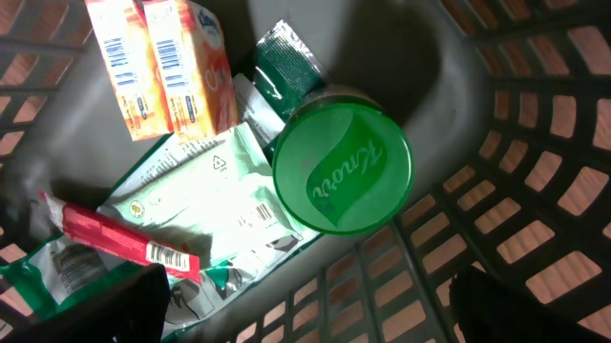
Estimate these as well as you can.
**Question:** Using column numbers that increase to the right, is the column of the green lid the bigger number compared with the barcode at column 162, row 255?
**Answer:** Yes

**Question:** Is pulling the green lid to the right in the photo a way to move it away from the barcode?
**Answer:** Yes

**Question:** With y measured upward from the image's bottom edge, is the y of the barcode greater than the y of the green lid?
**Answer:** No

